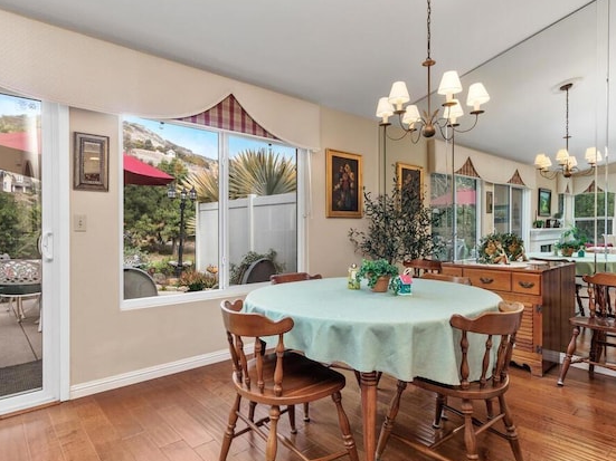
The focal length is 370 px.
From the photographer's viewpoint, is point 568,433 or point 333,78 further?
point 333,78

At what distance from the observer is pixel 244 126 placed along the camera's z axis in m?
3.29

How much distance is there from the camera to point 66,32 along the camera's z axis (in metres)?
2.34

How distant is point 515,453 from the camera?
1733mm

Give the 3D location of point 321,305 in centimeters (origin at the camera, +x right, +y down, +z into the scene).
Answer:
(6, 37, 181)

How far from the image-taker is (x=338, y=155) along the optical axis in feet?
13.4

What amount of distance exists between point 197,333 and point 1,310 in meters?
1.34

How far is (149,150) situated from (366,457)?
262 centimetres

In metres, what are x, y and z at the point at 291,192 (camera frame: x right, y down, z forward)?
(-0.18, -0.40, 3.88)

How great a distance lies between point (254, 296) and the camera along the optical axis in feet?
6.81

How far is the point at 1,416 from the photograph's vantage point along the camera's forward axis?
223 centimetres

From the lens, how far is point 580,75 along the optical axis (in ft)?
10.3

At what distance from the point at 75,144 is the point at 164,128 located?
71 centimetres

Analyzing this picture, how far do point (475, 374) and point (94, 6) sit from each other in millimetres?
2996

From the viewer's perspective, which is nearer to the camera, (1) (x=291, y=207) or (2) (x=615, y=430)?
(2) (x=615, y=430)

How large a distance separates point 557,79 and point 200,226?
3.39 metres

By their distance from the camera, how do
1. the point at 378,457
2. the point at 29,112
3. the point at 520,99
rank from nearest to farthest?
the point at 378,457
the point at 29,112
the point at 520,99

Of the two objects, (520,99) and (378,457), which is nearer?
(378,457)

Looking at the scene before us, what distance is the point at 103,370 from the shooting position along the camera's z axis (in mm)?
2617

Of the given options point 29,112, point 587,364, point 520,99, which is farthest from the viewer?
point 520,99

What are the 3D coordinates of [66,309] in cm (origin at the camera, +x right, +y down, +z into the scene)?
(-163, 54, 246)

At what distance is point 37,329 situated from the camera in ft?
8.04

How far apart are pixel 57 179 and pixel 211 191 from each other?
1177 mm
